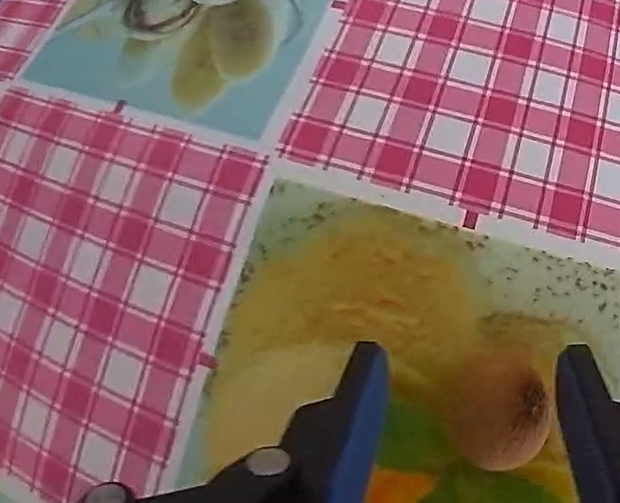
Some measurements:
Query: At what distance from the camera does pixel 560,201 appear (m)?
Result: 0.151 m
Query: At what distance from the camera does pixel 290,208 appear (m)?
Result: 0.164 m
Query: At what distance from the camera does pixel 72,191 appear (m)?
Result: 0.180 m
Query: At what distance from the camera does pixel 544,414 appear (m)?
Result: 0.118 m
